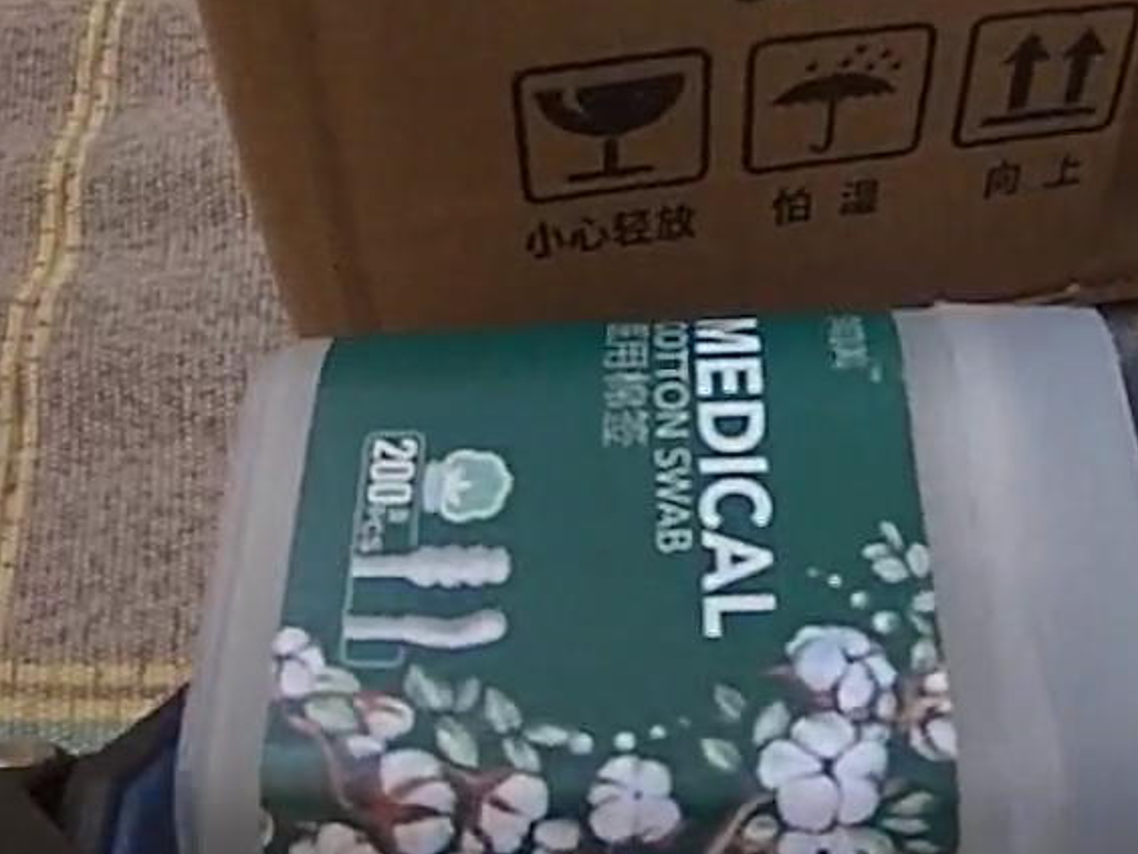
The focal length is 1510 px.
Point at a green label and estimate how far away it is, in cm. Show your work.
Position in the image: (612, 624)
Endpoints: (272, 669), (940, 655)
Size in pixels = √((940 - 272)² + (669 - 655)²) = 668 px
Physical size ≈ 5.2 cm
Distance from the camera = focal length × physical size / size in pixels = 1510 × 5.2 / 668 = 11.8 cm
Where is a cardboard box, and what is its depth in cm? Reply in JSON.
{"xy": [1005, 41], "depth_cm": 15.8}
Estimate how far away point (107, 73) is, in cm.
22.7
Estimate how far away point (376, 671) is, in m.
0.112
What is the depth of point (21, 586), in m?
0.169
